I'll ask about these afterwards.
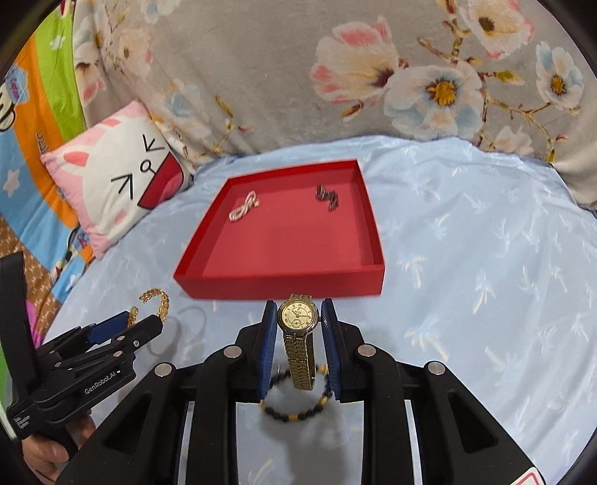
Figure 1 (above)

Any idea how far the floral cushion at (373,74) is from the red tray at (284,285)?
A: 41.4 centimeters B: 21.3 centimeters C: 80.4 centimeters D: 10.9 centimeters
A: 41.4 centimeters
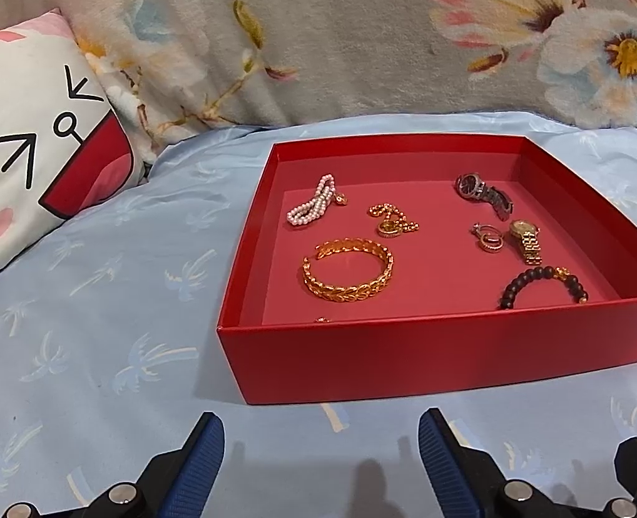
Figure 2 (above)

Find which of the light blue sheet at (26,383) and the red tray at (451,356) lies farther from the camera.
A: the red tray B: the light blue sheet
B: the light blue sheet
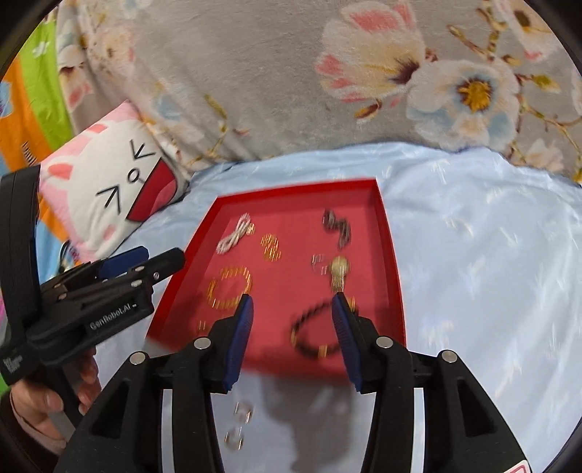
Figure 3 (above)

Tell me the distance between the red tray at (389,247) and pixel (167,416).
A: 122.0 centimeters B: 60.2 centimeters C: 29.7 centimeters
C: 29.7 centimeters
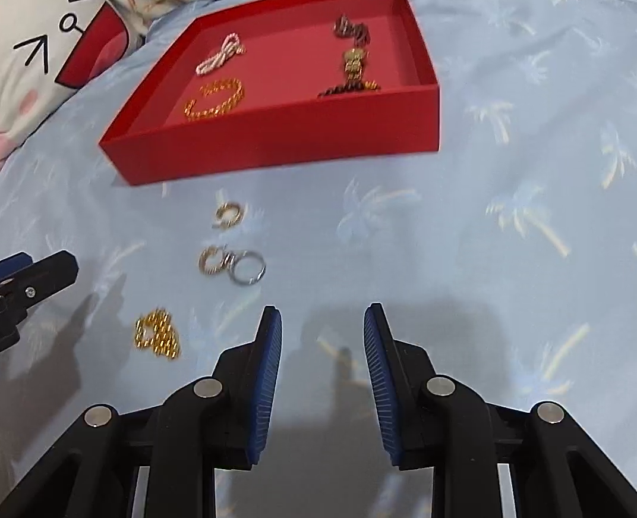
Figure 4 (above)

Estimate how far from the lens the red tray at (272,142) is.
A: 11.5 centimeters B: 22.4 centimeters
B: 22.4 centimeters
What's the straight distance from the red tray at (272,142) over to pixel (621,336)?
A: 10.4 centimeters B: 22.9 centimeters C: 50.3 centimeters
B: 22.9 centimeters
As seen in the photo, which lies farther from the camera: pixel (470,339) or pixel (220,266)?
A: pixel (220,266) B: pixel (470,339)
A: pixel (220,266)
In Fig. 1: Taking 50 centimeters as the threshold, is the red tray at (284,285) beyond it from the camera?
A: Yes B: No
B: No
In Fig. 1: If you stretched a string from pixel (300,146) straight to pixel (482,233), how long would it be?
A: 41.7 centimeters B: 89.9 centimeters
A: 41.7 centimeters
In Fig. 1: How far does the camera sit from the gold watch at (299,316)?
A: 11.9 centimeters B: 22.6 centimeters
A: 11.9 centimeters
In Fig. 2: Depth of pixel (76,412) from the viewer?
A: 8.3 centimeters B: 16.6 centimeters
B: 16.6 centimeters
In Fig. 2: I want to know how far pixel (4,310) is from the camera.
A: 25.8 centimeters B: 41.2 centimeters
A: 25.8 centimeters
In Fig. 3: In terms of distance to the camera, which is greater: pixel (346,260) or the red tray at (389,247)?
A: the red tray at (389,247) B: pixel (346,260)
B: pixel (346,260)
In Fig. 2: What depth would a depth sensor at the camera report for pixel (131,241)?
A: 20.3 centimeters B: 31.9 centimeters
B: 31.9 centimeters
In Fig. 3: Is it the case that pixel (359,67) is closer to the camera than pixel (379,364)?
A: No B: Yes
A: No
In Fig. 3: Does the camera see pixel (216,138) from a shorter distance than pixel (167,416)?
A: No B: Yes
A: No
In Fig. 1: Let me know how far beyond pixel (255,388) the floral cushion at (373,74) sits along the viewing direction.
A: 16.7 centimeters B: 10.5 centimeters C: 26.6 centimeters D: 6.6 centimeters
C: 26.6 centimeters
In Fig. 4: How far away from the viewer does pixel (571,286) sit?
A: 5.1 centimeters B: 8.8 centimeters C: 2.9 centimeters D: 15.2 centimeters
D: 15.2 centimeters
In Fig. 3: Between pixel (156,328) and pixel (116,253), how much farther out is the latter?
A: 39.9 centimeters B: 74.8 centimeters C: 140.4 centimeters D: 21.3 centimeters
D: 21.3 centimeters
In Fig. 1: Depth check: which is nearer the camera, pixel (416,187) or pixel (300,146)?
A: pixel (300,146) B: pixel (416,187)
B: pixel (416,187)
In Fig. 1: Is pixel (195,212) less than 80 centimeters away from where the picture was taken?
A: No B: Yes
B: Yes
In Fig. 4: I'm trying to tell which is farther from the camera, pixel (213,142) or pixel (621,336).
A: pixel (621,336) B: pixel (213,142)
B: pixel (213,142)
